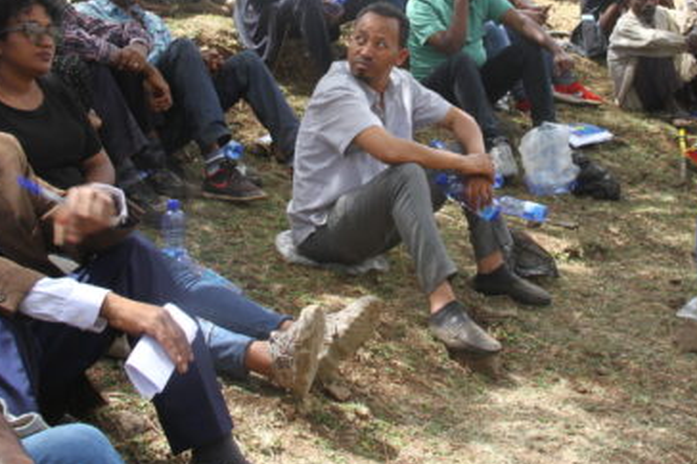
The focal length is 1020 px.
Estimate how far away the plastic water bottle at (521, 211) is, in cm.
570.7
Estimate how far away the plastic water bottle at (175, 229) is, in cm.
480.1
